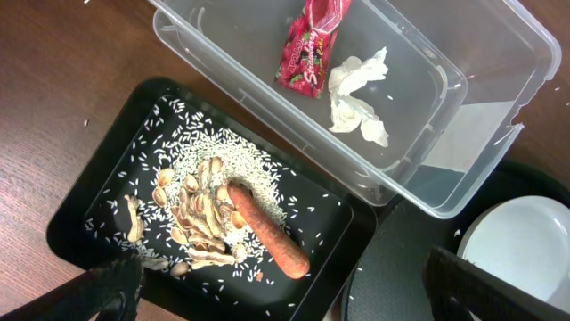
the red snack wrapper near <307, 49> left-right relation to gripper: right
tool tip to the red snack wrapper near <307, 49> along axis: 246 millimeters
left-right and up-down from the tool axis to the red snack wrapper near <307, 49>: right by 23 millimeters, up by 45 millimeters
